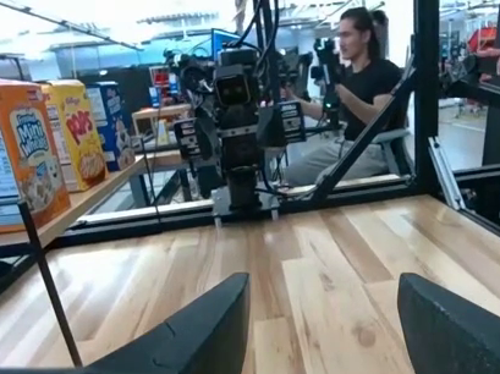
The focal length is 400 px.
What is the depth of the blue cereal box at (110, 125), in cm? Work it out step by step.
True span ~ 12.2 cm
Edges: (100, 82), (121, 169)
Span in pixels = sqrt((121 - 100)**2 + (169 - 82)**2) = 89 px
Depth = focal length * true span / span in pixels = 400 * 12.2 / 89 = 54.8 cm
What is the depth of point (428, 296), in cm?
8.9
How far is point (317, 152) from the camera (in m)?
2.263
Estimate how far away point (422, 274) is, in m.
0.495
